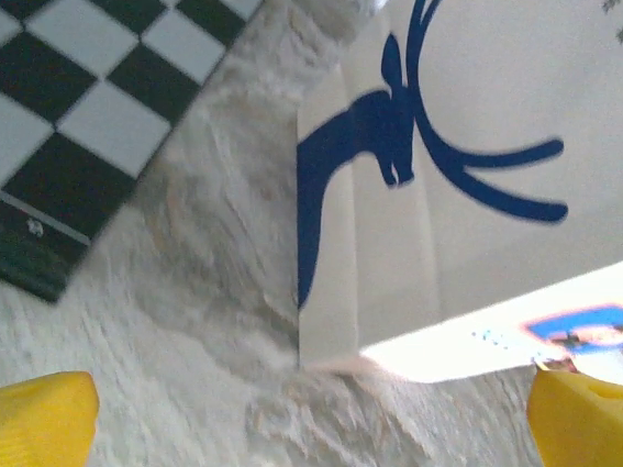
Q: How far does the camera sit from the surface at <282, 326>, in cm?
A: 26.6 cm.
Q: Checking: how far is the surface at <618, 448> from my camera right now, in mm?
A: 68 mm.
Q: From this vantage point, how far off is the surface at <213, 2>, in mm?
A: 287 mm.
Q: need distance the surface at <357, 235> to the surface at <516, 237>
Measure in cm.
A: 9.9 cm.
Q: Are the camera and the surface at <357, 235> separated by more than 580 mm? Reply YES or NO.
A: NO.
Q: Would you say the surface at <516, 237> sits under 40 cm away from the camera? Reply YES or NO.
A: YES.
